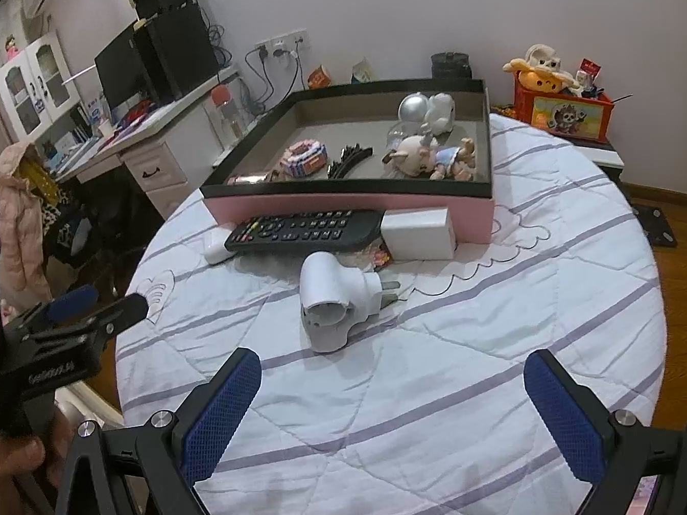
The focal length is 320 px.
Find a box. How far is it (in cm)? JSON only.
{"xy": [340, 116], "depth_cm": 42.5}
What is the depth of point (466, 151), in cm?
26.9
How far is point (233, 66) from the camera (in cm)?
104.9
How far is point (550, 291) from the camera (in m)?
0.21
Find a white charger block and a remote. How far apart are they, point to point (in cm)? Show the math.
White charger block: pixel (423, 234), depth: about 22.4 cm
Remote: pixel (335, 229), depth: about 23.1 cm
Offset in the image plane: about 6.4 cm
Depth offset = 23.1 - 22.4 = 0.7 cm
Total distance = sqrt(offset in the image plane^2 + depth offset^2) = sqrt(6.4^2 + 0.7^2) = 6.4 cm
